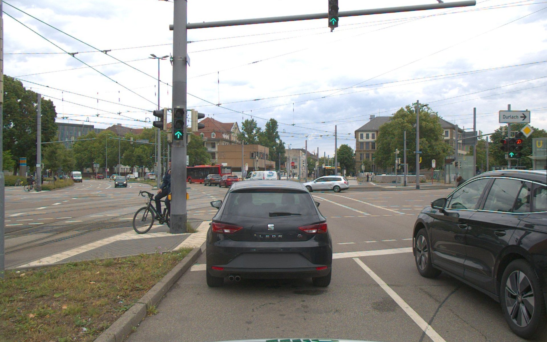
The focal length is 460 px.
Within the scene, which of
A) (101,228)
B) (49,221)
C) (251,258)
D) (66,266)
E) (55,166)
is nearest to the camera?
(251,258)

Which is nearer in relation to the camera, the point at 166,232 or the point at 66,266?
the point at 66,266

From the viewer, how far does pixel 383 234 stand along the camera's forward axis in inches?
494

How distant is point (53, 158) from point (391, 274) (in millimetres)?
62835

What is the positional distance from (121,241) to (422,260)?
7.00 meters

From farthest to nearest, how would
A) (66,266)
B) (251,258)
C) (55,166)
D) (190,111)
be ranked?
(55,166) > (190,111) > (66,266) > (251,258)

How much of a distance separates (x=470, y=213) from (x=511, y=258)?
1.33m

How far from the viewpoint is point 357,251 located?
9.65 m

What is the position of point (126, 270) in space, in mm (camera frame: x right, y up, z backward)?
(-2286, -1477, -6947)

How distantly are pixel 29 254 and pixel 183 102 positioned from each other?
516 centimetres

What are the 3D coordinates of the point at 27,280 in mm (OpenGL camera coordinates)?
(-3545, -1508, -6514)

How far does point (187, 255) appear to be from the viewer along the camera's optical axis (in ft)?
26.7

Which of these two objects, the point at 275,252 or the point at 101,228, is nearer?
the point at 275,252

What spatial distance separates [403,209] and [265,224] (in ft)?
59.1

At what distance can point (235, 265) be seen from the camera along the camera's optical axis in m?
5.57

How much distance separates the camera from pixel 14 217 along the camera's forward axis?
18.5 m

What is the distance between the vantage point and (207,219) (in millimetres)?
15638

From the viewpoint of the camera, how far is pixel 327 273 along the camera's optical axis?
5.77 m

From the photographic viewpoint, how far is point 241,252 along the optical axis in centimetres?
562

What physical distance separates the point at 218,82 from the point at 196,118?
1561cm

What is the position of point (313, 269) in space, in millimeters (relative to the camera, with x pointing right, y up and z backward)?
(433, -1184, -5637)

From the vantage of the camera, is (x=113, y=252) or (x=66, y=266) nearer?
(x=66, y=266)

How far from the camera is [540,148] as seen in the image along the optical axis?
120 ft
